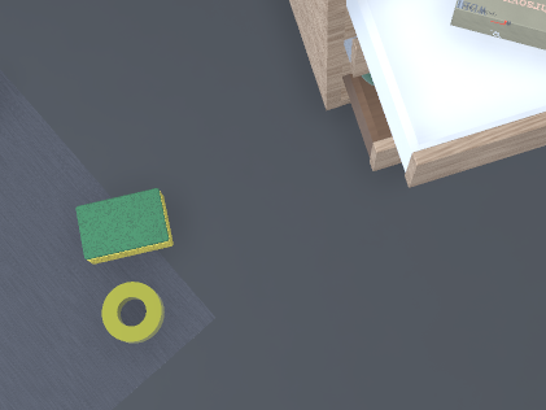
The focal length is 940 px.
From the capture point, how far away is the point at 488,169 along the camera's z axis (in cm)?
106.6

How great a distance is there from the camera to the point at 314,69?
1082 mm

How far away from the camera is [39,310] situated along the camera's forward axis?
1055mm

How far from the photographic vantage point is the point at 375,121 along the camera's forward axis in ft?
3.493

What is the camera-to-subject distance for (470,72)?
869mm

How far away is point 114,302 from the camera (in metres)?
1.034

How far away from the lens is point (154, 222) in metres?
1.034

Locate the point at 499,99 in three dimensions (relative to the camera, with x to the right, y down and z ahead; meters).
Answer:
(0.209, -0.097, 0.861)

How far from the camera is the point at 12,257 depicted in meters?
1.070

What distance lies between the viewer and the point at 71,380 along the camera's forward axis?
3.399ft
